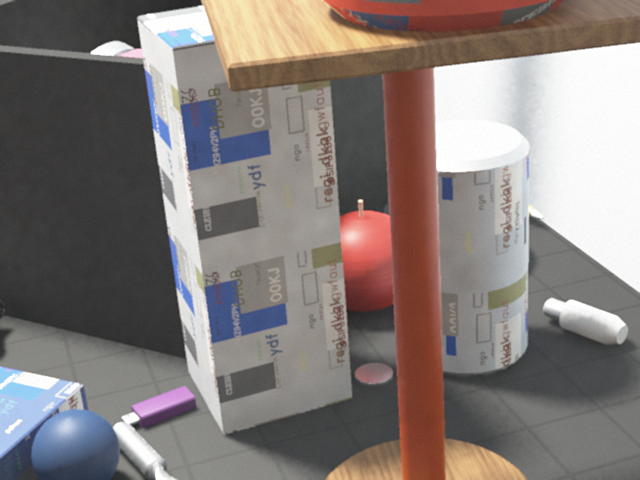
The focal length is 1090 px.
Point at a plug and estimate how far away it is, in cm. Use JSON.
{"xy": [161, 407], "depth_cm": 55.2}
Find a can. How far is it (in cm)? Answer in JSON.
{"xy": [482, 245], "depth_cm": 53.4}
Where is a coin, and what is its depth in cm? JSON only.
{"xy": [373, 374], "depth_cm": 57.6}
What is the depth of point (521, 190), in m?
0.535
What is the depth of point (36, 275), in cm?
64.1
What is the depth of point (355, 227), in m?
0.619
